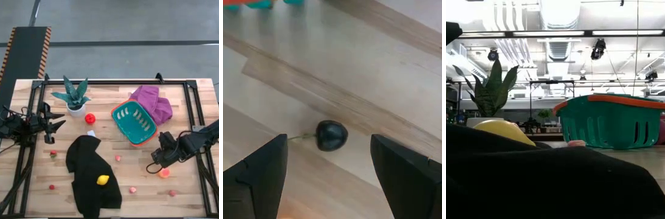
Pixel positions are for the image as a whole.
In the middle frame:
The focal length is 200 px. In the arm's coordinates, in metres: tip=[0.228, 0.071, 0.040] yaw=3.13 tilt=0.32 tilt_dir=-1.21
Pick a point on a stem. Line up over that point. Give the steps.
Stem: at (303, 136)
Going straight down, the gripper lands at: (336, 129)
Offset right in the image ≈ -0.028 m
Offset up in the image ≈ -0.007 m
Image right, in the arm's axes = (cos(yaw), sin(yaw)) = (cos(3.13), sin(3.13)) = (-1.000, 0.012)
Image up, in the arm's axes = (-sin(yaw), cos(yaw)) = (-0.012, -1.000)
Move = offset right · image right + offset up · image up = -0.028 · (-1.000, 0.012) + (-0.007) · (-0.012, -1.000) = (0.028, 0.007) m
Target = tip + move = (0.228, 0.071) + (0.028, 0.007) = (0.256, 0.078) m
Distance to move = √(0.028² + 0.007²) = 0.029 m
Lined up to begin with (within 0.02 m)? 0.029 ≥ 0.02, so no
